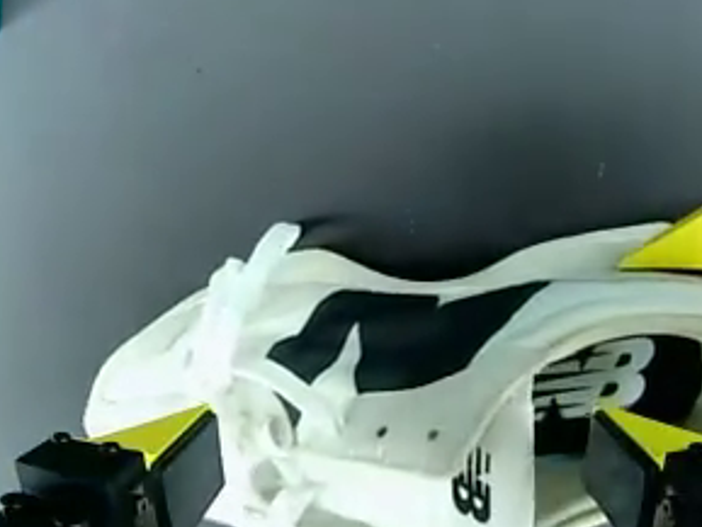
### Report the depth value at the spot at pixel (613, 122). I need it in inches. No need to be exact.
8 in

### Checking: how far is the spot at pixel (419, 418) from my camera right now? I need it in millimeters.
130 mm

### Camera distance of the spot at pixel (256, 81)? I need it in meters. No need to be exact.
0.22 m

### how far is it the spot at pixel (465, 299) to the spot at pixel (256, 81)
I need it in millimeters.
134 mm

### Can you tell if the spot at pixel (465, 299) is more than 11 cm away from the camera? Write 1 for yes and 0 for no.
1

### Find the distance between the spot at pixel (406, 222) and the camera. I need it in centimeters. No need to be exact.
22 cm

